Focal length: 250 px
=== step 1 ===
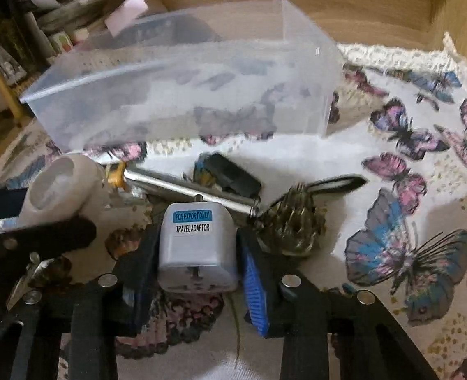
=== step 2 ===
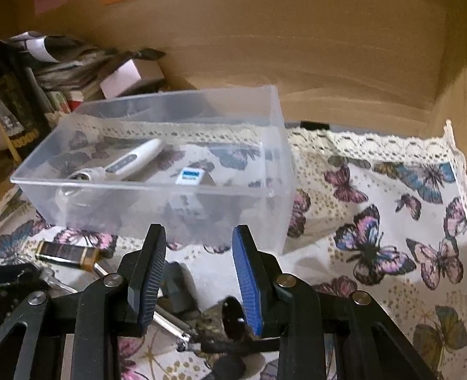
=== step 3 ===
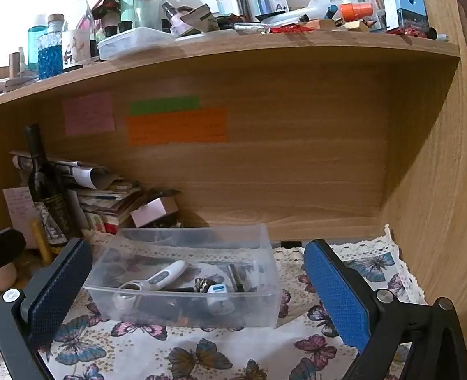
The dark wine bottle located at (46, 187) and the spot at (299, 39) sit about 17 in from each other.
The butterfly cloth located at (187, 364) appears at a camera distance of 10 in.
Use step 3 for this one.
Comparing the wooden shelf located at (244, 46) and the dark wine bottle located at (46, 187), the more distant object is the dark wine bottle.
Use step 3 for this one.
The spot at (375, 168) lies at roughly 17 in from the camera.
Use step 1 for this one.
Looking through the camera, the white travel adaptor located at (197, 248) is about 4 in away.
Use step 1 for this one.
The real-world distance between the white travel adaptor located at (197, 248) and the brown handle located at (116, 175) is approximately 5 in.
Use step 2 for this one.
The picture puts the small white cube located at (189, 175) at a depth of 9 in.
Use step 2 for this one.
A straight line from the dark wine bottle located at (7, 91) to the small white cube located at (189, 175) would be 12 in long.
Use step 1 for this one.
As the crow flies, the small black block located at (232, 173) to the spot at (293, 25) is 7 in.
